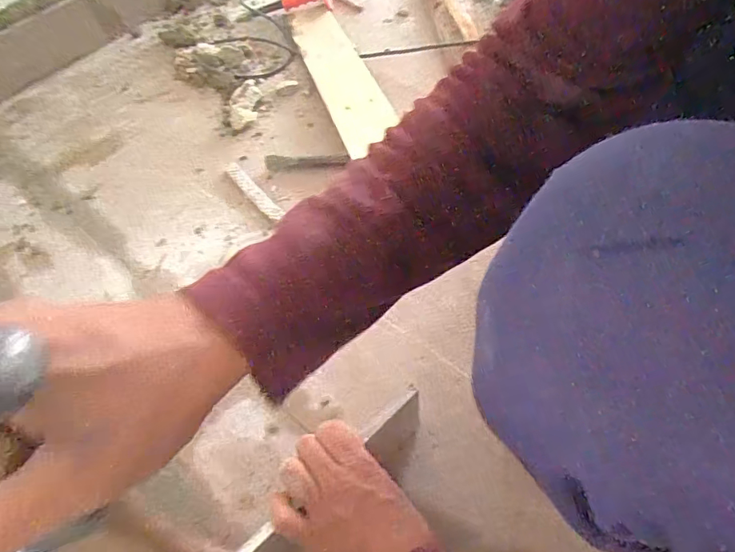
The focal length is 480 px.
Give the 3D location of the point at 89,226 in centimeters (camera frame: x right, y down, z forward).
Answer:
(-37.9, -6.7, 65.0)

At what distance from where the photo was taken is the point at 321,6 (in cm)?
87.6

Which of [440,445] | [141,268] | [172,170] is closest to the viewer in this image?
[440,445]

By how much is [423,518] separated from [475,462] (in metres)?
0.13

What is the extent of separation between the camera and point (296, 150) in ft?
2.24

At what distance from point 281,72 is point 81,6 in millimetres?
359

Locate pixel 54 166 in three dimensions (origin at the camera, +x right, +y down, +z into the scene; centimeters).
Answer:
(-47.5, -16.6, 72.1)

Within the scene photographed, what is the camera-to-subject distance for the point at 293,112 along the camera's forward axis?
2.445 feet

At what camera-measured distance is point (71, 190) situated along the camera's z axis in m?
0.69

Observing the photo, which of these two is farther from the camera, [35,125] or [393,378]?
[35,125]

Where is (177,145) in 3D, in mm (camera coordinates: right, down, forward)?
(-288, -198, 716)

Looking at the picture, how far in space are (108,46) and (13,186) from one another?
13.06 inches

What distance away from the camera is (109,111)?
76.9 centimetres

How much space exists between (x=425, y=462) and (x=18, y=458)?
0.37 m

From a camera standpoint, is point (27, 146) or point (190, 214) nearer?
point (190, 214)

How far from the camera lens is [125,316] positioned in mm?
185

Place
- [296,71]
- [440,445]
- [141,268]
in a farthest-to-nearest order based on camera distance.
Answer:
[296,71], [141,268], [440,445]

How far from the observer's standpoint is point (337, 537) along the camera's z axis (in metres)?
0.34

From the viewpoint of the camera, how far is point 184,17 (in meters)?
0.89

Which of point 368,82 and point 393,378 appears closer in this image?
point 393,378

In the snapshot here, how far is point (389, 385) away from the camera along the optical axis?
1.658 ft

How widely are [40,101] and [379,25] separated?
59.8cm

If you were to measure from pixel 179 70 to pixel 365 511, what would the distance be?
773 mm
